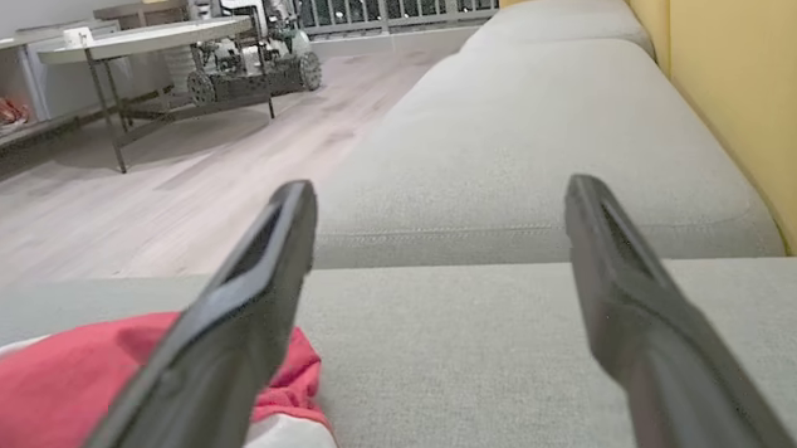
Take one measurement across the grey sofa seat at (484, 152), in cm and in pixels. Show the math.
True size ≈ 50.6 cm
Edges: (347, 157), (720, 146)
Size in pixels = sqrt((720 - 347)^2 + (157 - 146)^2) = 373 px
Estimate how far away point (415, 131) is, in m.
0.952
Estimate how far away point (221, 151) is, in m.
2.384
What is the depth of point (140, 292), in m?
0.543
